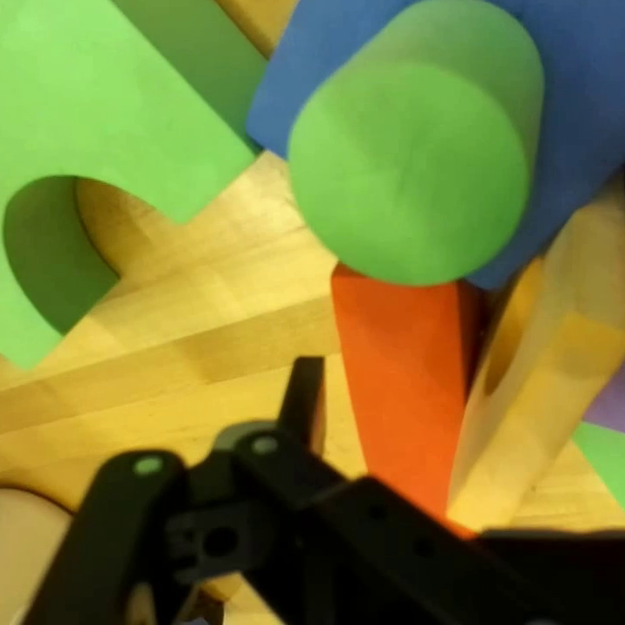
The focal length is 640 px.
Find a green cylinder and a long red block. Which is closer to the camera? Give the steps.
Green cylinder: pixel (413, 140), depth ~ 9.4 cm
Long red block: pixel (409, 326), depth ~ 18.1 cm
Comparison: 9.4 < 18.1
Closer to the camera: green cylinder
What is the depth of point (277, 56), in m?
0.143
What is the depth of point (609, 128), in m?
0.128
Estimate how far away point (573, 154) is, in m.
0.134
